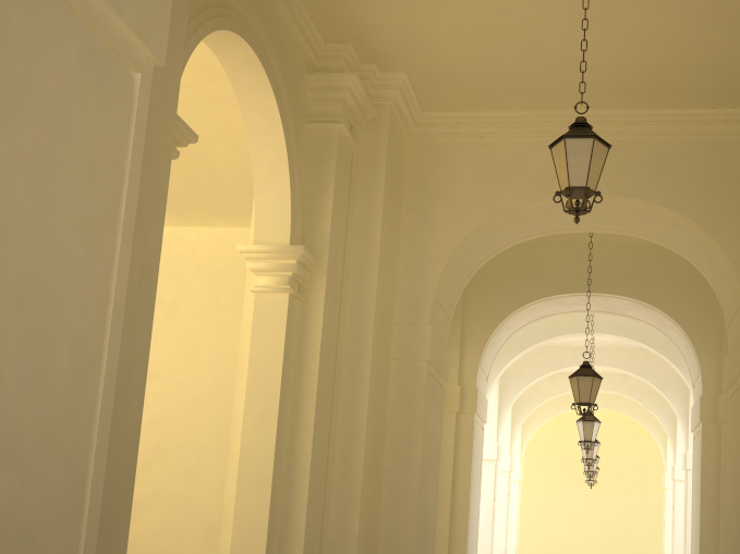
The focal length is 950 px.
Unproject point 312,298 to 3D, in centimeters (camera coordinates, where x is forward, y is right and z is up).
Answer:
(979, -58, -23)

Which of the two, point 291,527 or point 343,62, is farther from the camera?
point 343,62

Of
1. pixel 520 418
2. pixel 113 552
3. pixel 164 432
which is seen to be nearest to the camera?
pixel 113 552

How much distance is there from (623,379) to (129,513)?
2354 centimetres

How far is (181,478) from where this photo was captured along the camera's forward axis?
16213 millimetres

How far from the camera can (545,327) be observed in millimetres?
20758

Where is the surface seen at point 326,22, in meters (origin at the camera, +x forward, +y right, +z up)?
(10.02, -0.42, 2.55)

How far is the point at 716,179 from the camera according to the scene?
35.9ft

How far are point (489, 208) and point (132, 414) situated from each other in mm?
6532

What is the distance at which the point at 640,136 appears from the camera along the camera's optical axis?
1128 cm

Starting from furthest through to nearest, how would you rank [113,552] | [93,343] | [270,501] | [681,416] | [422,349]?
[681,416], [422,349], [270,501], [113,552], [93,343]

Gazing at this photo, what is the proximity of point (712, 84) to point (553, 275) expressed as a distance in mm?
5686

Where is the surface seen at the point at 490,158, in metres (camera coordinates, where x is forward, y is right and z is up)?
(11.66, 1.47, 1.42)

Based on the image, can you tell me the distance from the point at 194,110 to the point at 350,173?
116 inches

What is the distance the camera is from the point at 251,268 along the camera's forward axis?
9.56m

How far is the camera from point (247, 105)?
9.24 meters

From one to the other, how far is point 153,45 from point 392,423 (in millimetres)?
7246

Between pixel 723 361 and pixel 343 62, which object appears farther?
pixel 723 361

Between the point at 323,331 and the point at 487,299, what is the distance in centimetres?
659

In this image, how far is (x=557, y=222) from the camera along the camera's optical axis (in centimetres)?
1222

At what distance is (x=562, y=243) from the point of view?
1576cm

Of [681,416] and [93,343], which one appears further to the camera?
[681,416]

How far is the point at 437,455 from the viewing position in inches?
471
